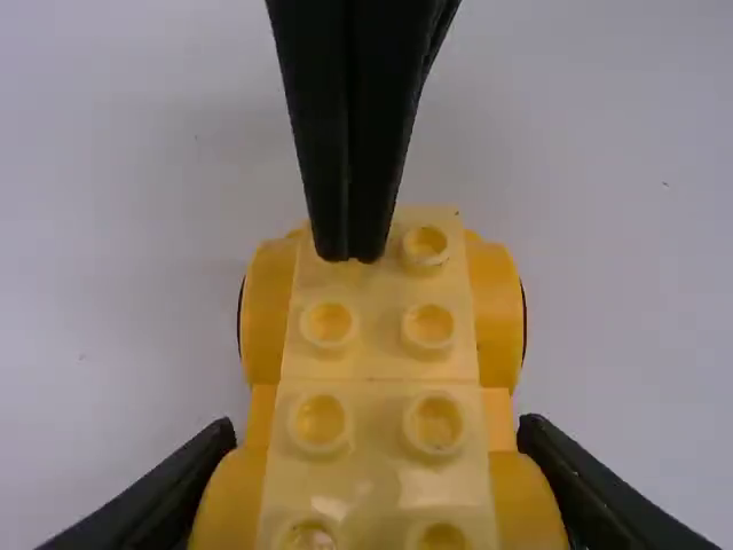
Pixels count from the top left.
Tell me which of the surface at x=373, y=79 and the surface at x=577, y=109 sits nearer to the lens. Comparing the surface at x=373, y=79 with the surface at x=577, y=109, the nearer to the camera is the surface at x=373, y=79.
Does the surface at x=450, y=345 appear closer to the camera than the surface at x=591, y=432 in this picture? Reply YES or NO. YES.
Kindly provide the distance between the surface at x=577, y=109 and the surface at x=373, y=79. In the real scene, the surface at x=577, y=109 and the surface at x=373, y=79 are separated by 0.145 m, point to point.
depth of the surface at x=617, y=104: The distance from the camera to the surface at x=617, y=104 comes out to 0.171 m.
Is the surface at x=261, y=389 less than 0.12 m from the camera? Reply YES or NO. YES.
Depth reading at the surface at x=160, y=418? The distance from the camera to the surface at x=160, y=418 comes out to 0.105 m.
